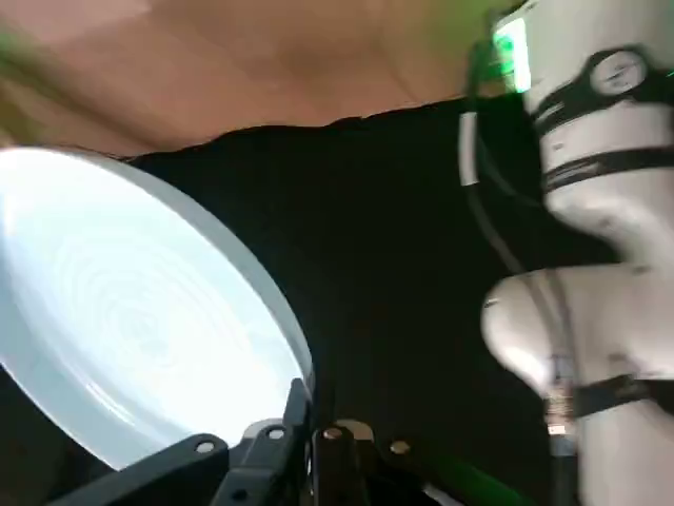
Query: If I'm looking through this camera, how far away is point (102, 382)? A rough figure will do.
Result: Depth: 219 mm.
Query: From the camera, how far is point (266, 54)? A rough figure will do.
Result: It's 513 mm away.
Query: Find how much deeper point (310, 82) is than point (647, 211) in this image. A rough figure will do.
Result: Close to 230 mm.
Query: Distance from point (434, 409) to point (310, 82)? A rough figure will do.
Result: 515 mm or so.
